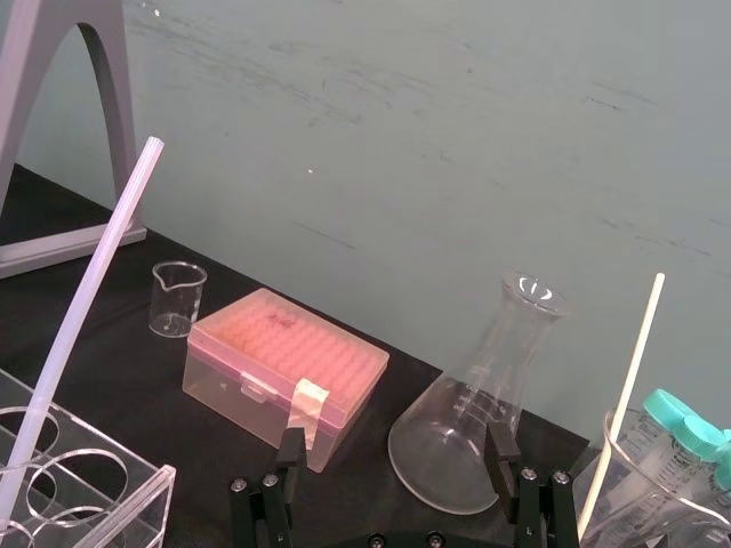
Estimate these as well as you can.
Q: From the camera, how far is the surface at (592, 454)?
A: about 11.0 inches
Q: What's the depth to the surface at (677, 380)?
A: about 24.1 inches
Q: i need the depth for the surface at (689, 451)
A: about 9.4 inches
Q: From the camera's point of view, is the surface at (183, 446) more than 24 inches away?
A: no
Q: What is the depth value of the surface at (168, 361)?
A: about 12.8 inches
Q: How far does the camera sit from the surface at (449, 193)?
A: about 24.9 inches
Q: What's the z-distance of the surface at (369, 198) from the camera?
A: about 26.5 inches
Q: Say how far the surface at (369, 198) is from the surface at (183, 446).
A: about 18.7 inches
